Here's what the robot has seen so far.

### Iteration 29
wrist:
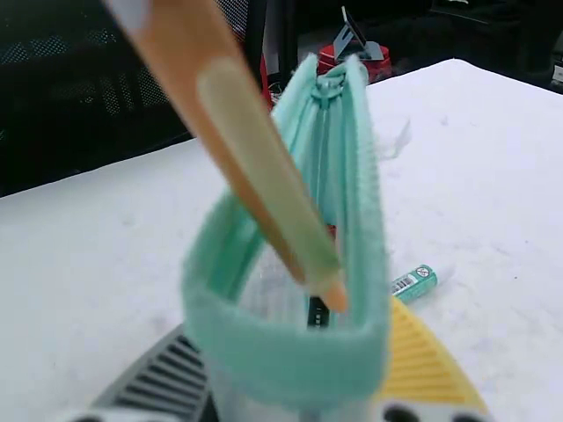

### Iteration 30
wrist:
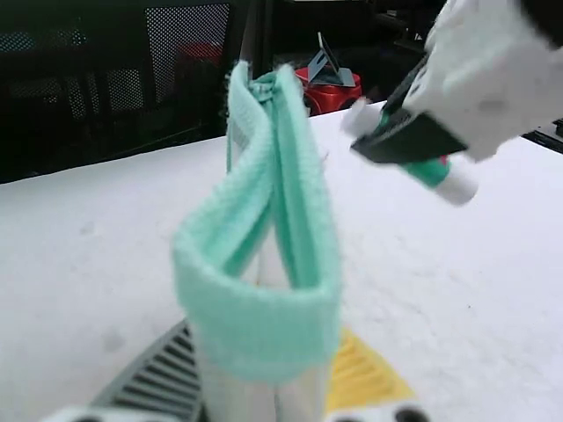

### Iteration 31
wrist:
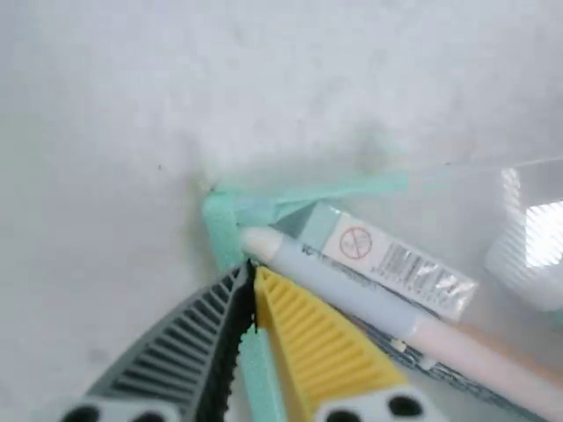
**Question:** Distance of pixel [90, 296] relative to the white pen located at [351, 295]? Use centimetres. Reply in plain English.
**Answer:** From the white pen located at [351, 295] to pixel [90, 296] it is 11.5 cm.

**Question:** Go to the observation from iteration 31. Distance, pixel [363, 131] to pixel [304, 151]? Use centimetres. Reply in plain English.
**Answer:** A string stretched from pixel [363, 131] to pixel [304, 151] would measure 2.7 cm.

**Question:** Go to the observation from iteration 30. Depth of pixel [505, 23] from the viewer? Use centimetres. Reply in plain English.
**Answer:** The range from the camera to pixel [505, 23] is 12.7 cm.

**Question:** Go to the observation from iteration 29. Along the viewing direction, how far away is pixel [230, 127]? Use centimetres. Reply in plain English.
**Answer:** Pixel [230, 127] lies at roughly 7.0 cm from the camera.

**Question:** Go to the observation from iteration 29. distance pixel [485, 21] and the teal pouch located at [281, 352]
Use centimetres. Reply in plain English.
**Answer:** A straight line from pixel [485, 21] to the teal pouch located at [281, 352] would be 169.4 cm long.

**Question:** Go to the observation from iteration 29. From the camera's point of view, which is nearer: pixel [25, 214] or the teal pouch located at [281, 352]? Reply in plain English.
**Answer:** Checking pixel [25, 214] against the teal pouch located at [281, 352], the one with less depth is the teal pouch located at [281, 352].

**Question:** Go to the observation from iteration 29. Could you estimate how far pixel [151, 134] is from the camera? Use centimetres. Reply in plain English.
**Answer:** The distance between the lens and pixel [151, 134] is 64.2 cm.

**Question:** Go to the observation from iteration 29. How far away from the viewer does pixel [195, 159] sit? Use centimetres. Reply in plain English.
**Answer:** The camera is separated from pixel [195, 159] by 47.6 cm.

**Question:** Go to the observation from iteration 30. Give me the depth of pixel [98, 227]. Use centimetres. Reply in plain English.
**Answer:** The distance between the lens and pixel [98, 227] is 38.7 cm.

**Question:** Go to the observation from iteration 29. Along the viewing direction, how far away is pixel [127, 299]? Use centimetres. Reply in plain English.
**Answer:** In camera coordinates, pixel [127, 299] has a depth of 32.0 cm.

